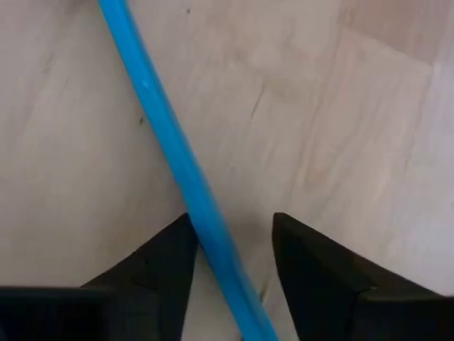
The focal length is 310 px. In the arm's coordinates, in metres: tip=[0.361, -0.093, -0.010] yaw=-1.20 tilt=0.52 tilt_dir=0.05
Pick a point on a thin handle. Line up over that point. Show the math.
Thin handle: at (173, 151)
Where the gripper would land: (223, 227)
Offset right in the image: about -0.020 m
Offset up in the image: about 0.024 m
Image right, in the arm's axes = (cos(yaw), sin(yaw)) = (cos(-1.20), sin(-1.20)) = (0.362, -0.932)
Image up, in the arm's axes = (-sin(yaw), cos(yaw)) = (0.932, 0.362)
Move = offset right * image right + offset up * image up = -0.020 * (0.362, -0.932) + 0.024 * (0.932, 0.362) = (0.015, 0.027) m
New position = tip + move = (0.361, -0.093) + (0.015, 0.027) = (0.376, -0.066) m
Distance to move = sqrt(0.015^2 + 0.027^2) = 0.031 m
Lined up to begin with (within 0.02 m)? 0.031 >= 0.02, so no
